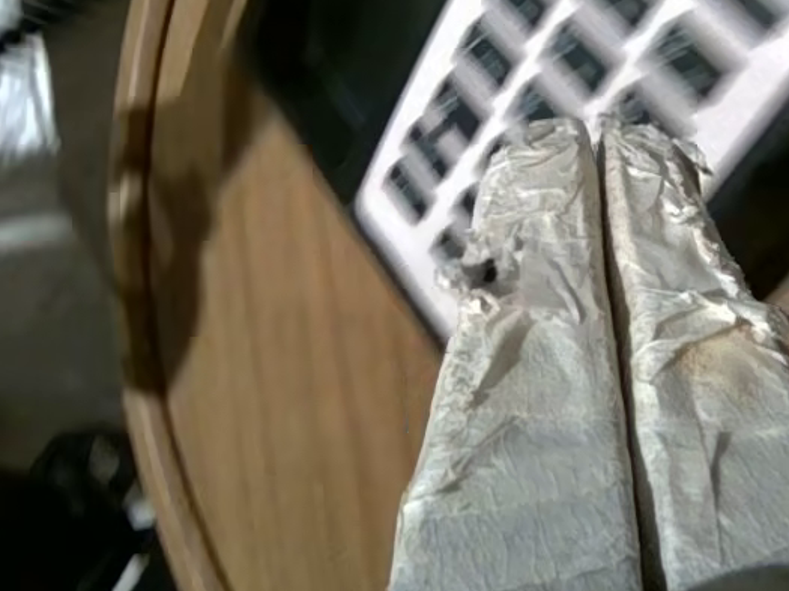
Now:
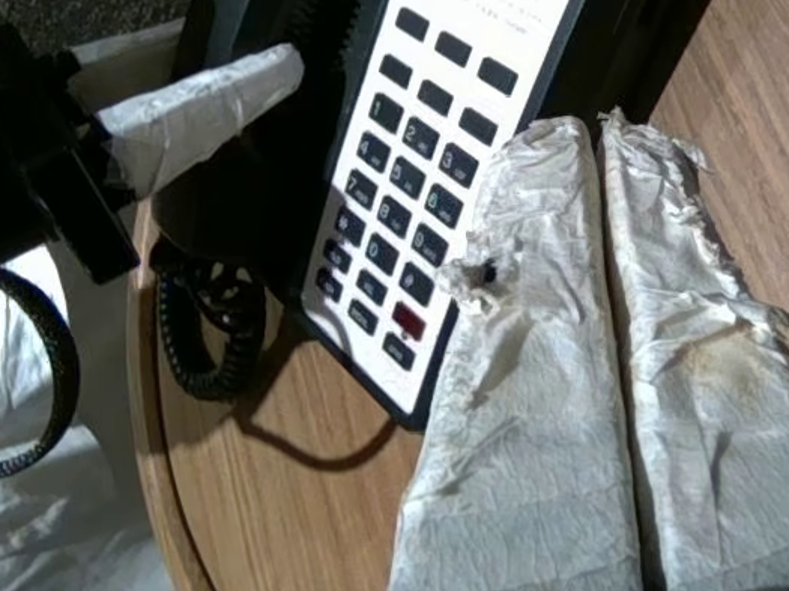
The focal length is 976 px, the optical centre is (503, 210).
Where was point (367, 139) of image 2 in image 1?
out of view
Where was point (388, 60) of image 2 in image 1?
out of view
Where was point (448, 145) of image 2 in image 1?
[681, 22]
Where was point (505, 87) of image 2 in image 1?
out of view
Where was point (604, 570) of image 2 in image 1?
on the gripper
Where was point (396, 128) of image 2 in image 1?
out of view
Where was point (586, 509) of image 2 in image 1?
on the gripper
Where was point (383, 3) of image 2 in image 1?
out of view
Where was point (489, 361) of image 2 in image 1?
on the gripper
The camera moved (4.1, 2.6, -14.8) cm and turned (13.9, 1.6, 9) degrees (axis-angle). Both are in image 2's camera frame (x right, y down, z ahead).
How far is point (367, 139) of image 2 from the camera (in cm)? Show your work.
In image 1: out of view, so can't triangulate
Depth ≈ 34.6 cm
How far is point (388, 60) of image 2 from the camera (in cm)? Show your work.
In image 1: out of view, so can't triangulate
Depth ≈ 33.6 cm
